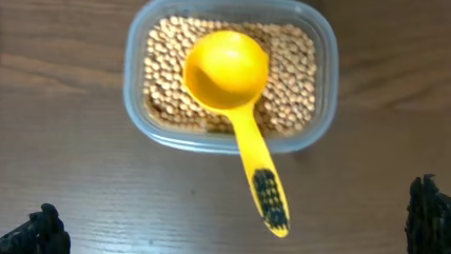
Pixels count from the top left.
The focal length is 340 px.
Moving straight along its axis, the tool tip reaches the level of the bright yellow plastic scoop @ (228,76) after 18.5 centimeters.
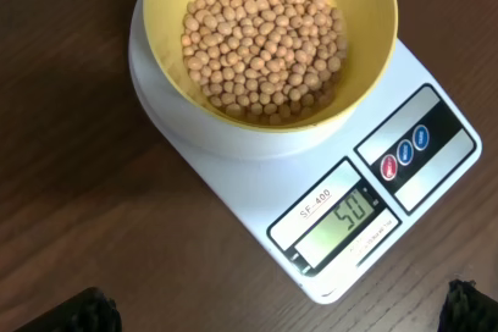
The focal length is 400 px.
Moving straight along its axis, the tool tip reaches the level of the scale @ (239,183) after 13.7 centimeters.
